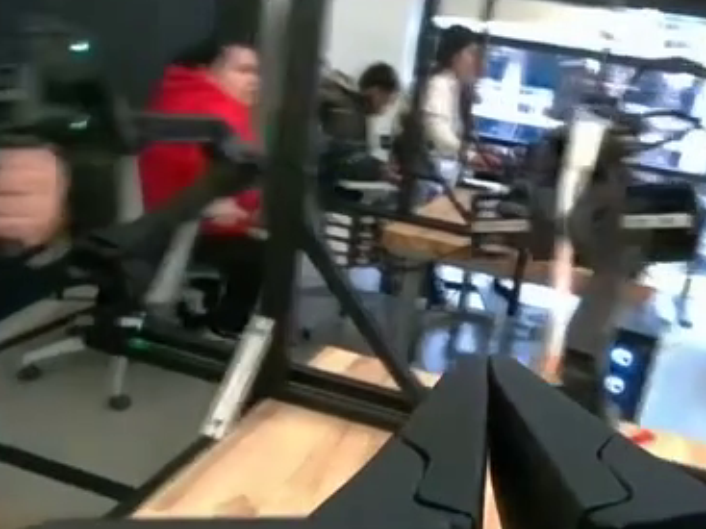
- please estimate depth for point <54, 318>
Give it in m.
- 2.951 meters
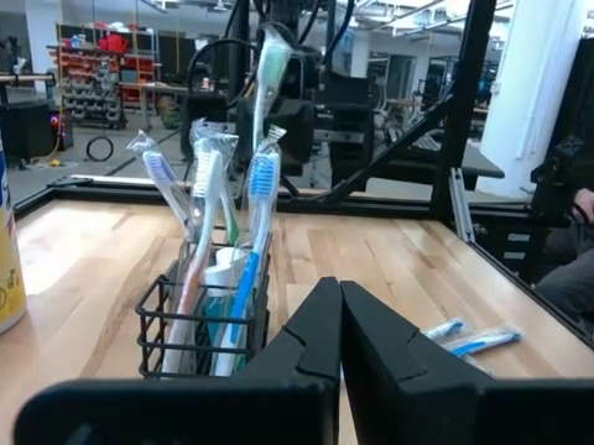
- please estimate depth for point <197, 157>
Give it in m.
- 0.264 meters
